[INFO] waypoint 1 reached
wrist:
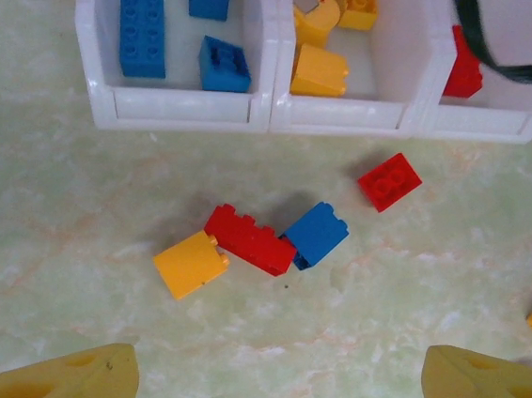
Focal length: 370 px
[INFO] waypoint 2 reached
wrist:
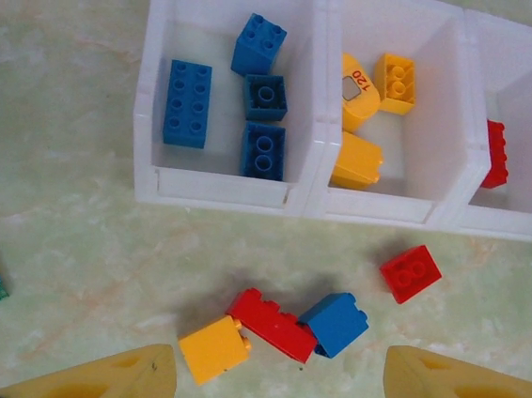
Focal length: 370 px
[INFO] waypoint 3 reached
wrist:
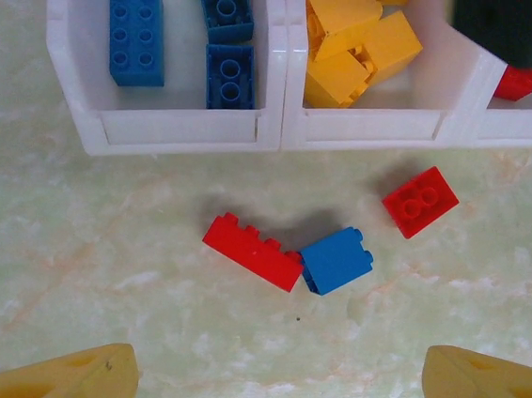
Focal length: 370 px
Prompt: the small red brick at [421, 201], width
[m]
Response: roughly 0.033 m

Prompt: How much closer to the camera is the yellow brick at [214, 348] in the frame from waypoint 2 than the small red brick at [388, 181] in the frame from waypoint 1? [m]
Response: 0.056 m

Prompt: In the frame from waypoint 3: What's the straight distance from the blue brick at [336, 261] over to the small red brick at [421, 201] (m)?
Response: roughly 0.078 m

